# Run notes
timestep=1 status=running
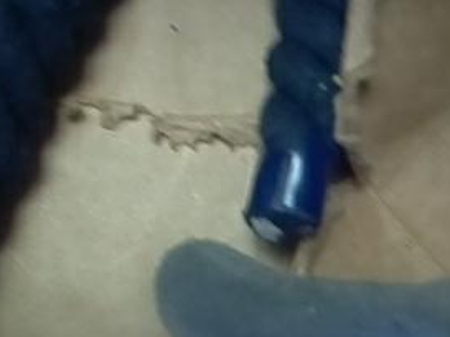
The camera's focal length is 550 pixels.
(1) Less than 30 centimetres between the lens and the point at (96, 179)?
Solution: yep
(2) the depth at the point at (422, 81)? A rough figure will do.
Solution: 10 centimetres
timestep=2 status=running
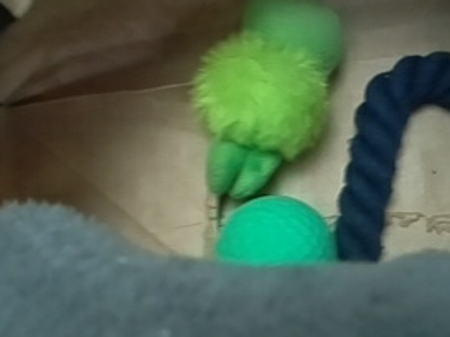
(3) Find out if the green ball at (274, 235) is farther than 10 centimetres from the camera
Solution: yep
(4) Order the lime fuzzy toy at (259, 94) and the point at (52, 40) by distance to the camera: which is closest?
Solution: the lime fuzzy toy at (259, 94)
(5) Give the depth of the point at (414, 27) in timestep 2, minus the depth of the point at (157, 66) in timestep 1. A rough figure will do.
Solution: 10 centimetres
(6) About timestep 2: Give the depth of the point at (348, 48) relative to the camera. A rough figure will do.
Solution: 21 centimetres
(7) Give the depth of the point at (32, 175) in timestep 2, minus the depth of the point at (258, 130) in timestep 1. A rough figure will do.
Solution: 12 centimetres
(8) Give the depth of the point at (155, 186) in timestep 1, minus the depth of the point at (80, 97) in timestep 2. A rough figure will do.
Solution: -12 centimetres
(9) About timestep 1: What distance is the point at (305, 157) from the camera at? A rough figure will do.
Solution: 9 centimetres
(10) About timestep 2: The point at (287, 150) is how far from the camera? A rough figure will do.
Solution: 19 centimetres
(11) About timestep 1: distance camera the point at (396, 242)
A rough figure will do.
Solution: 10 centimetres
